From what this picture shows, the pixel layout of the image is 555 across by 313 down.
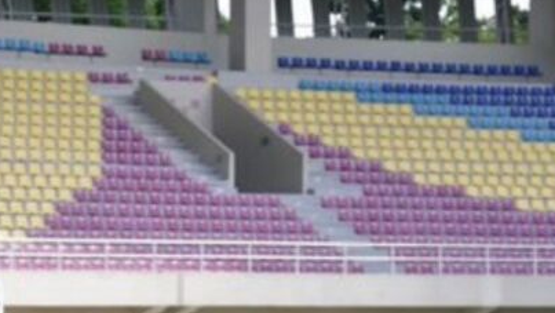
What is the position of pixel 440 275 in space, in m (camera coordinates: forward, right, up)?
(43.40, 2.70, -1.97)

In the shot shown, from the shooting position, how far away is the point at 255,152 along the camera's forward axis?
49.5 metres

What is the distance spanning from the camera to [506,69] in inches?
2201

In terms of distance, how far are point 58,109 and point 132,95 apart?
2537 mm

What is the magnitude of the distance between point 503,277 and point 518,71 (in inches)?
508

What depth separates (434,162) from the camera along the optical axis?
4911 centimetres

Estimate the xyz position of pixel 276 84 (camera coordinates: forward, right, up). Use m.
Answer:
(51.27, -0.03, 1.41)

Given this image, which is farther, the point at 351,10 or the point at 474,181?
the point at 351,10

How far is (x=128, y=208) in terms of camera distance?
44.7 metres

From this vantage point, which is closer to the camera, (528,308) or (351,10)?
(528,308)

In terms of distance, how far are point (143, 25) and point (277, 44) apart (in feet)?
9.59

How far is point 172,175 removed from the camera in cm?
4660

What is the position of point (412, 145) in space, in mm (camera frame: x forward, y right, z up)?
(49588, 2564, 209)

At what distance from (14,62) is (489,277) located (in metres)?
12.4

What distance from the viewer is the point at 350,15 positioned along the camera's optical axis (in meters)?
57.8

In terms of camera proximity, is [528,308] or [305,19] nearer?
[528,308]

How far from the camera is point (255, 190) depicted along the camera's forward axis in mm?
49623

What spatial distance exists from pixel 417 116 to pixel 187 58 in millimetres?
5476

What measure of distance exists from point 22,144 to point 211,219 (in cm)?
398

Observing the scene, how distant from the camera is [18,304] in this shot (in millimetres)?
40090

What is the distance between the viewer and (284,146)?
48.3 metres
